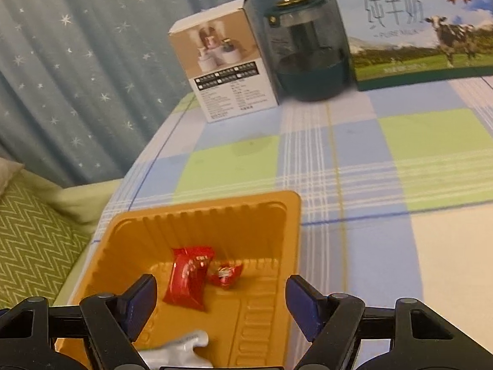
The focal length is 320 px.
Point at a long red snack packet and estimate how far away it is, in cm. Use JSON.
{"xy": [189, 276], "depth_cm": 29.9}
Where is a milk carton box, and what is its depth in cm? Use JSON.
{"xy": [420, 23], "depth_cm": 34.6}
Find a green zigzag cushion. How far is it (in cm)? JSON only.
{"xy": [16, 243], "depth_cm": 86.0}
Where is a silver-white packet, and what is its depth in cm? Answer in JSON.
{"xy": [180, 350], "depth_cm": 24.9}
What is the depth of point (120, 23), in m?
0.68
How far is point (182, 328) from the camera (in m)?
0.29
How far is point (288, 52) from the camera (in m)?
0.44
